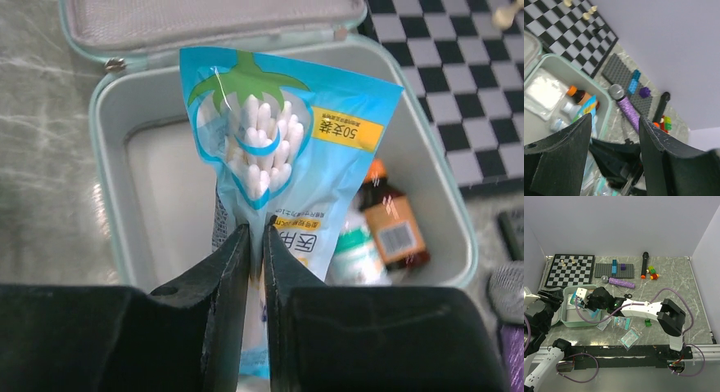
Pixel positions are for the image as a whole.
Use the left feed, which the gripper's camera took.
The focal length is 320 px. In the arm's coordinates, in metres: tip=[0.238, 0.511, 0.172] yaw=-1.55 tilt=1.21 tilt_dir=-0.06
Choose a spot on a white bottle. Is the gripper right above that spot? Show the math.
White bottle: at (356, 249)
Where the gripper would land: (256, 234)
Gap right in the picture ~ 0.096 m
Gap up in the picture ~ 0.011 m (measured in the arm's xy plane; from this camera angle, the point appears below the landing spot)
Picture right, in the arm's axes = (cos(yaw), sin(yaw)) = (cos(-1.55), sin(-1.55)) = (0.021, -1.000)
Picture up, in the arm's axes = (-sin(yaw), cos(yaw)) = (1.000, 0.021)
Move = gap right * picture right + gap up * picture up = 0.096 * (0.021, -1.000) + 0.011 * (1.000, 0.021) = (0.013, -0.096) m
Target = tip + move = (0.238, 0.511) + (0.013, -0.096) = (0.251, 0.415) m
Length of the move = sqrt(0.013**2 + (-0.096)**2) = 0.097 m
Lined up (within 0.02 m)? 0.097 >= 0.02, so no
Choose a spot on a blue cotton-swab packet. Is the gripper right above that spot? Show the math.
Blue cotton-swab packet: at (286, 138)
Where the gripper would land: (256, 234)
Gap right in the picture ~ 0.008 m
Gap up in the picture ~ 0.037 m
Picture right, in the arm's axes = (cos(yaw), sin(yaw)) = (cos(-1.55), sin(-1.55)) = (0.021, -1.000)
Picture up, in the arm's axes = (-sin(yaw), cos(yaw)) = (1.000, 0.021)
Move = gap right * picture right + gap up * picture up = 0.008 * (0.021, -1.000) + 0.037 * (1.000, 0.021) = (0.037, -0.007) m
Target = tip + move = (0.238, 0.511) + (0.037, -0.007) = (0.275, 0.504) m
Length of the move = sqrt(0.037**2 + (-0.007)**2) = 0.038 m
Lined up (within 0.02 m)? 0.038 >= 0.02, so no
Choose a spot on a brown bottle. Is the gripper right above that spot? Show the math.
Brown bottle: at (393, 225)
Where the gripper would land: (256, 234)
Gap right in the picture ~ 0.132 m
Gap up in the picture ~ 0.033 m
Picture right, in the arm's axes = (cos(yaw), sin(yaw)) = (cos(-1.55), sin(-1.55)) = (0.021, -1.000)
Picture up, in the arm's axes = (-sin(yaw), cos(yaw)) = (1.000, 0.021)
Move = gap right * picture right + gap up * picture up = 0.132 * (0.021, -1.000) + 0.033 * (1.000, 0.021) = (0.036, -0.131) m
Target = tip + move = (0.238, 0.511) + (0.036, -0.131) = (0.274, 0.380) m
Length of the move = sqrt(0.036**2 + (-0.131)**2) = 0.136 m
Lined up (within 0.02 m)? 0.136 >= 0.02, so no
